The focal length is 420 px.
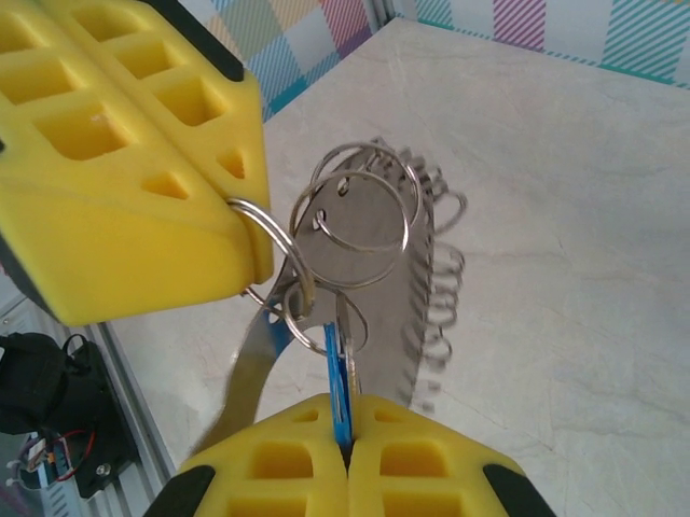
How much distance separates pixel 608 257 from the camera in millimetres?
409

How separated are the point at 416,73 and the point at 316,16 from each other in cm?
23.7

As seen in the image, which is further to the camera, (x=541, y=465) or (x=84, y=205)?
(x=541, y=465)

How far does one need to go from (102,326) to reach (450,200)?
0.499 metres

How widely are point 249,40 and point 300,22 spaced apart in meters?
0.104

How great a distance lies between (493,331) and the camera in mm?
408

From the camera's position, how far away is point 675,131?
0.459 meters

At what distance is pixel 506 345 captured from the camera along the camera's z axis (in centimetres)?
39.7

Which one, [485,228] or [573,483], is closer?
[573,483]

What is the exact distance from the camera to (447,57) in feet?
2.178

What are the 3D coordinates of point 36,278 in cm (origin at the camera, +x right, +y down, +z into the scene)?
(-4.6, 0.3, 6.4)

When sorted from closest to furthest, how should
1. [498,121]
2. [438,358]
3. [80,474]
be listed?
[438,358]
[80,474]
[498,121]

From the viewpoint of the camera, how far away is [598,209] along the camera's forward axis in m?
0.440

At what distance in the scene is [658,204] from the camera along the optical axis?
16.59 inches

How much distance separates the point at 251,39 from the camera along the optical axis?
708mm

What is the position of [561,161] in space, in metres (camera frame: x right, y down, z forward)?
(0.257, -0.115, 0.489)

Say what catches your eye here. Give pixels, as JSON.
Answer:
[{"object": "keyring", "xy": [373, 232]}, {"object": "keys", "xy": [339, 371]}]

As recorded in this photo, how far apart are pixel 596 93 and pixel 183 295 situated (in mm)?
612
